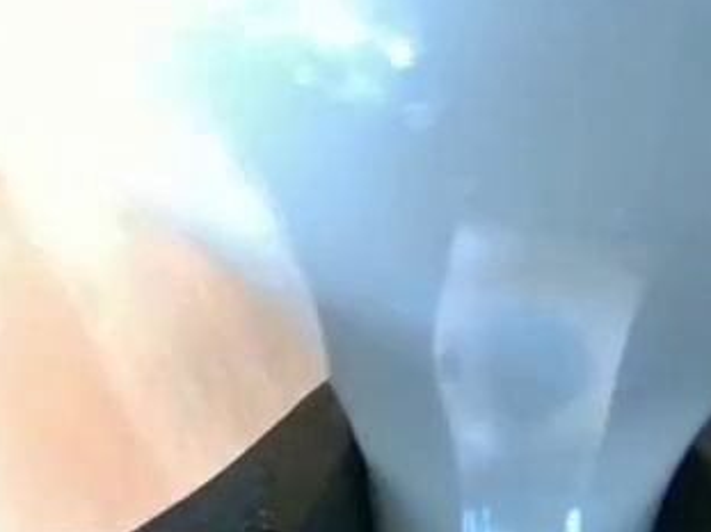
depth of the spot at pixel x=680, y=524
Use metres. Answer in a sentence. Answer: The camera sees the spot at pixel x=680, y=524 at a depth of 0.077 metres.
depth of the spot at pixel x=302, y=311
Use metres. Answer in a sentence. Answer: The camera sees the spot at pixel x=302, y=311 at a depth of 0.111 metres.
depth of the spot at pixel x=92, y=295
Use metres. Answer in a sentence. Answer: The camera sees the spot at pixel x=92, y=295 at a depth of 0.109 metres.
